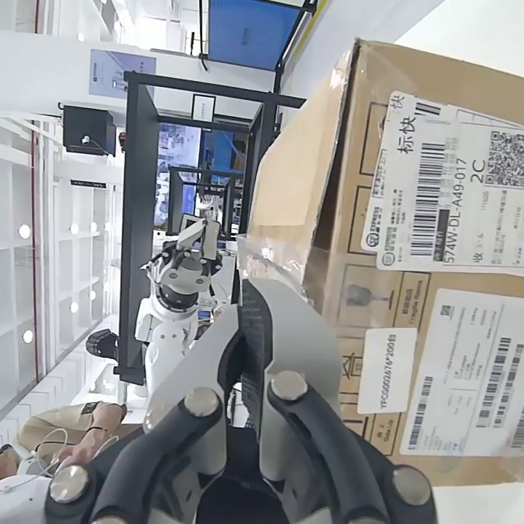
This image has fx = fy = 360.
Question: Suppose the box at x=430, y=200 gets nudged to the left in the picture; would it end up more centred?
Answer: Yes

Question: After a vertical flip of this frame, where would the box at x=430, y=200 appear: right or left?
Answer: Right

